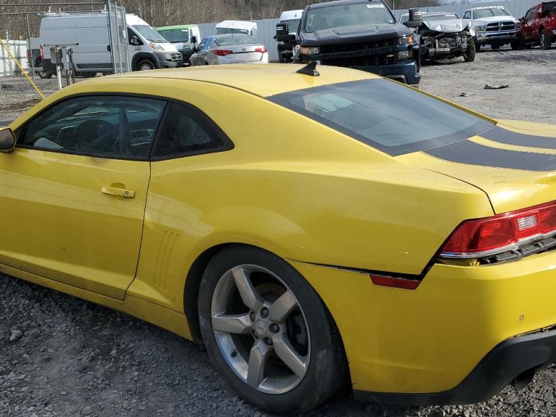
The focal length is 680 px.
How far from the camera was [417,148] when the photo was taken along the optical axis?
9.29 ft

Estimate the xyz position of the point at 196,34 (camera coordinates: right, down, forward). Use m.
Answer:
(-4.10, -8.74, 34.17)

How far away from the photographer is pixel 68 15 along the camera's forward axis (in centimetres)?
2313

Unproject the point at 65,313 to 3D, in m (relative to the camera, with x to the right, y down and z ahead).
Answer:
(-1.28, 0.63, 4.15)

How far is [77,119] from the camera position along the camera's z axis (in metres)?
3.77

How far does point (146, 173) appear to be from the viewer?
3.24 m

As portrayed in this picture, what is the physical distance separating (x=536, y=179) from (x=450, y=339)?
679mm

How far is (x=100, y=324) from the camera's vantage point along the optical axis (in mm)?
3974

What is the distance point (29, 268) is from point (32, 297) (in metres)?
0.56

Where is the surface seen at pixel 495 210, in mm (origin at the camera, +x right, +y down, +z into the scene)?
(747, 7, 2321)

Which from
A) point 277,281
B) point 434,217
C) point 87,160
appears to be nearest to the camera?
point 434,217

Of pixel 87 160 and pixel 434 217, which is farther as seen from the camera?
pixel 87 160

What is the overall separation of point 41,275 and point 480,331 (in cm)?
255

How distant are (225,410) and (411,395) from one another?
0.90 meters

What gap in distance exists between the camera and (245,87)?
10.4 ft

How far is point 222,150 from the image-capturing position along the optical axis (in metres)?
3.01

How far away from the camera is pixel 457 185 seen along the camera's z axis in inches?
94.1

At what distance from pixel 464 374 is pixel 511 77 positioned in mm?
14464

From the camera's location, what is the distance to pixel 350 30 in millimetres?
12139

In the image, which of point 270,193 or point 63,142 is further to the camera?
point 63,142

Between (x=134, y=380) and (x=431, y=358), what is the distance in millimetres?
1570

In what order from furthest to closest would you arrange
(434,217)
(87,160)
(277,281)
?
1. (87,160)
2. (277,281)
3. (434,217)
